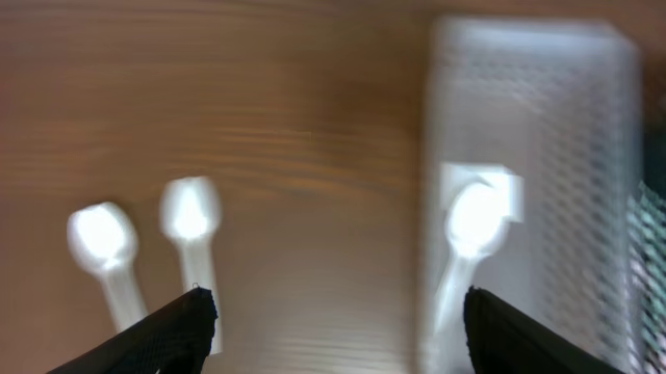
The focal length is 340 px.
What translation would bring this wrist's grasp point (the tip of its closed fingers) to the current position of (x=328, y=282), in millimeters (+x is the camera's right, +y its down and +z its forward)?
(-6, 55, 222)

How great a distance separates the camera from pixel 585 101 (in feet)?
1.079

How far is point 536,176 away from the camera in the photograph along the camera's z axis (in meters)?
0.319

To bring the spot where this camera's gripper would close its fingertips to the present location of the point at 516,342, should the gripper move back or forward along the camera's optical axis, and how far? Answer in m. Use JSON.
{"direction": "back", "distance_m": 0.028}

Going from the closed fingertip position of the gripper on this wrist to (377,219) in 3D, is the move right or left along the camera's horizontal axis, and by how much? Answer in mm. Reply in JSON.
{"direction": "right", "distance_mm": 41}

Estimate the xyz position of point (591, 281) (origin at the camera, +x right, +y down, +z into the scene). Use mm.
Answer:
(233, 85, 303)

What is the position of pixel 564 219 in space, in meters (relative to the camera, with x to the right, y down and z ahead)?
(0.213, 0.030, 0.312)

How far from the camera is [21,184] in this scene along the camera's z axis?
33.9cm

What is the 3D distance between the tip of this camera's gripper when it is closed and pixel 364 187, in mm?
236

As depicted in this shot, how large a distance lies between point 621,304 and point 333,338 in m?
0.260

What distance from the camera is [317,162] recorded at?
331mm

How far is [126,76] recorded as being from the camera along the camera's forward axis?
350mm

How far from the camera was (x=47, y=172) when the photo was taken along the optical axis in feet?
1.114

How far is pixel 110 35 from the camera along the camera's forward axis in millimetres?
356

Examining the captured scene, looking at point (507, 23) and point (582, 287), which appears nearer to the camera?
point (582, 287)

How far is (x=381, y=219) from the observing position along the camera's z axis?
0.323 m

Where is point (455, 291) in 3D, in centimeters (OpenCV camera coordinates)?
(11.0, 9.6, 31.0)

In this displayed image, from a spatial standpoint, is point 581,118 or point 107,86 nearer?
point 581,118

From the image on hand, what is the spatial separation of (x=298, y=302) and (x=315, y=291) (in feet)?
0.064

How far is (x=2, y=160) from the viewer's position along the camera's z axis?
1.124 ft

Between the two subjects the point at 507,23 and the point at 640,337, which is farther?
the point at 507,23

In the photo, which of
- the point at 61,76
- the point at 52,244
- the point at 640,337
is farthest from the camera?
the point at 61,76

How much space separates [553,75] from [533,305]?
8.85 inches

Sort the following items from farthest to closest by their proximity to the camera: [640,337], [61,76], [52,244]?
[61,76]
[52,244]
[640,337]

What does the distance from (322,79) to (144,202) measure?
0.215 meters

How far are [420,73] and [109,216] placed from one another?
1.099 ft

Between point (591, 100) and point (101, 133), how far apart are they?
1.616ft
